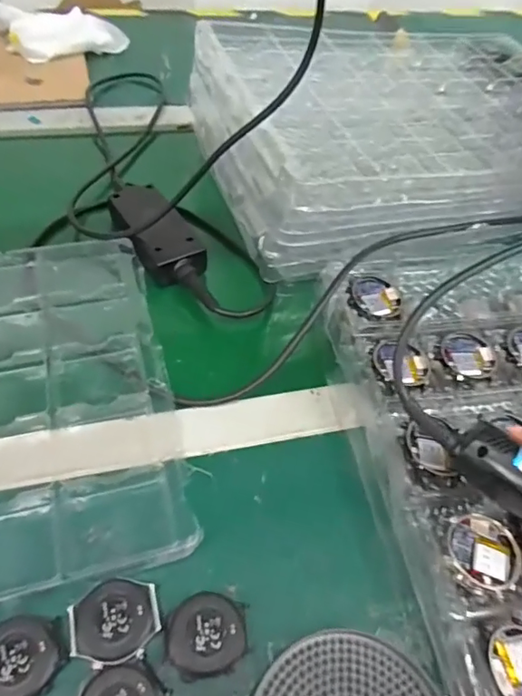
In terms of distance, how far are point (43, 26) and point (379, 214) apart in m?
0.526

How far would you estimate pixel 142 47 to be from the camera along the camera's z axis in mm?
753

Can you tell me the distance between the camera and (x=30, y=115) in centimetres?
61.6

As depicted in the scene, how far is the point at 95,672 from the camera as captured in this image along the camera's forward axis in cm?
29.0

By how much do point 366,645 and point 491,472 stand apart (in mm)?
130

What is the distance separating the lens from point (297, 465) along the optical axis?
1.252ft

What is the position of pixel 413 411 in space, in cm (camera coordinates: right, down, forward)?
(9.9, 4.2, 33.5)

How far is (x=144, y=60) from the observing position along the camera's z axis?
73.2 centimetres

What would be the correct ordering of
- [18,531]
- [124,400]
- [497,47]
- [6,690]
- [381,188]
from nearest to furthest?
[6,690]
[18,531]
[124,400]
[381,188]
[497,47]

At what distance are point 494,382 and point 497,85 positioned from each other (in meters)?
0.411

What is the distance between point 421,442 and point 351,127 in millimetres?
318

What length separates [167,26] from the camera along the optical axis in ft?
2.648

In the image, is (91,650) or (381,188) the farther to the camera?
(381,188)

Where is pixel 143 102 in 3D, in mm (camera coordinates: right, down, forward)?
(-148, -310, 651)

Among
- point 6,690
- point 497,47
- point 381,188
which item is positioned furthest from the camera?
point 497,47

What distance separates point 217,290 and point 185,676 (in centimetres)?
33.6

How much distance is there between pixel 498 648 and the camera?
0.289m

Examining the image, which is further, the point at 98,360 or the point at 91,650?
the point at 98,360

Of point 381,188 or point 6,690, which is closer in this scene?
point 6,690

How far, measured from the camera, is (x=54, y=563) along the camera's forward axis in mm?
327

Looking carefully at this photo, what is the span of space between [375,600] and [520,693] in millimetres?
89

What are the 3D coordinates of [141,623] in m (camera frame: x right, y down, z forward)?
(-0.070, 0.163, 0.305)

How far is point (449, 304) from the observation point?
0.478 meters
